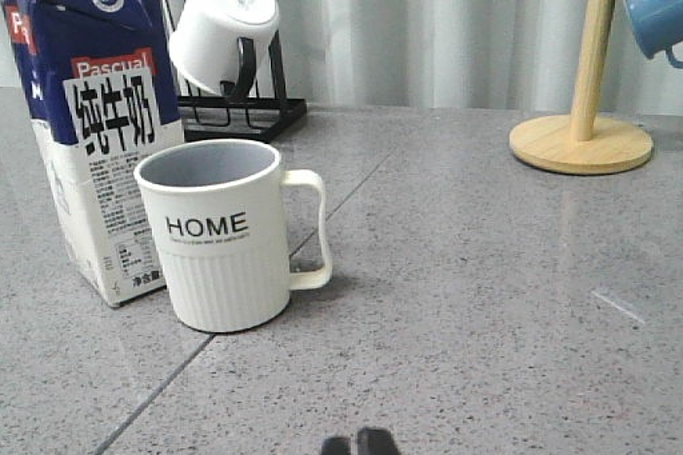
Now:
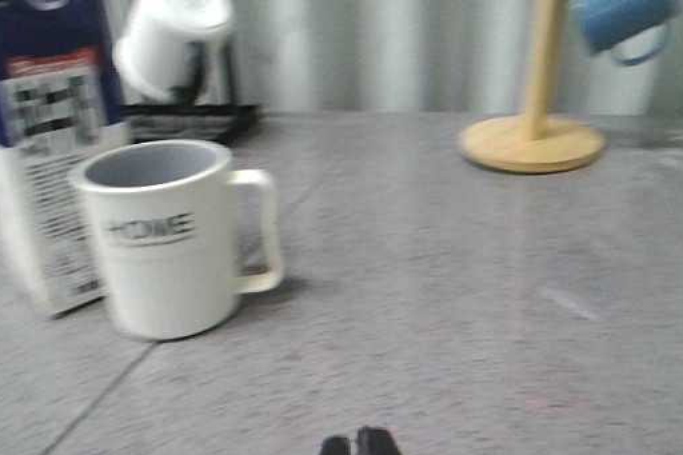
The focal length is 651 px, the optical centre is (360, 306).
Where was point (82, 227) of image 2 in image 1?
[140, 221]
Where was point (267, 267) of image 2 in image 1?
[317, 265]
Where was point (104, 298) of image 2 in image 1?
[163, 289]
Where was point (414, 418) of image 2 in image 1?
[465, 422]
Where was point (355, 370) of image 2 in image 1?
[407, 371]
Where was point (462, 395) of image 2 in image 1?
[514, 401]
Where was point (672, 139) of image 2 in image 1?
out of view
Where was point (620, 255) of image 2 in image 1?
[674, 263]
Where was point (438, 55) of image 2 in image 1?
[488, 51]
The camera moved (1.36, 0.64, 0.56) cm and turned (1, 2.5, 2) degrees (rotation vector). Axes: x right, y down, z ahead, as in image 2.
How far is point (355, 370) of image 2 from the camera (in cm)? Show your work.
Same point in image 1: (407, 371)
Lens distortion: small
Without the rotation = (407, 371) rotated by (-1, -2.5, -2) degrees = (381, 381)
Parallax in x = 381 - 355 = 26 px
Pixels from centre = 381 - 360 = 21 px
Depth = (focal length * move right - pixels from centre * move ahead) / parallax = (651 * 1.36 - 21 * 0.56) / 26 = (885.36 - 11.76) / 26 = 873.6 / 26 = 33.6 cm
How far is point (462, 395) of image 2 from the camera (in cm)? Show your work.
Same point in image 1: (514, 401)
Lens distortion: small
Without the rotation = (514, 401) rotated by (-1, -2.5, -2) degrees = (488, 407)
Parallax in x = 488 - 462 = 26 px
Pixels from centre = 488 - 360 = 128 px
Depth = (focal length * move right - pixels from centre * move ahead) / parallax = (651 * 1.36 - 128 * 0.56) / 26 = (885.36 - 71.68) / 26 = 813.68 / 26 = 31.3 cm
